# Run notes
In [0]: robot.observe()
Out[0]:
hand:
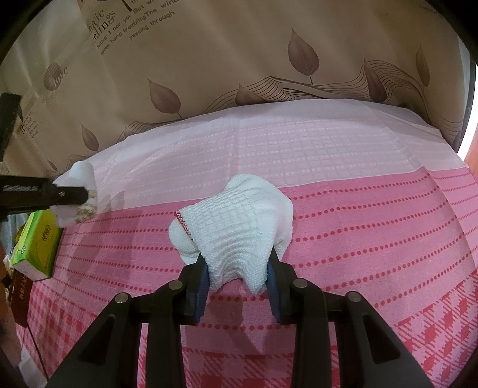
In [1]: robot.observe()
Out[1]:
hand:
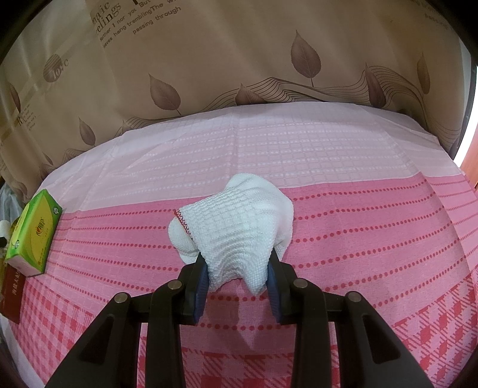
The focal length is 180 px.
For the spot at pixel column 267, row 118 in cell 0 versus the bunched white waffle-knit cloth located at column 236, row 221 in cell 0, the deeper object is the spot at pixel column 267, row 118 in cell 0.
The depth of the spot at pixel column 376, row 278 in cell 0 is 9.2 cm.
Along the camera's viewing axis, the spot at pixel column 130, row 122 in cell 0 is 33.2 cm out.
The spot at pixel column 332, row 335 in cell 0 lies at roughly 8.6 cm from the camera.
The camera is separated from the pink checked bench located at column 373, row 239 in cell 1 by 11.5 cm.
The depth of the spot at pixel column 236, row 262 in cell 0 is 10.1 cm.
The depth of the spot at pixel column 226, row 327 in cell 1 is 9.8 cm.
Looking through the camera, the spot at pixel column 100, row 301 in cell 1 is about 11.5 cm away.
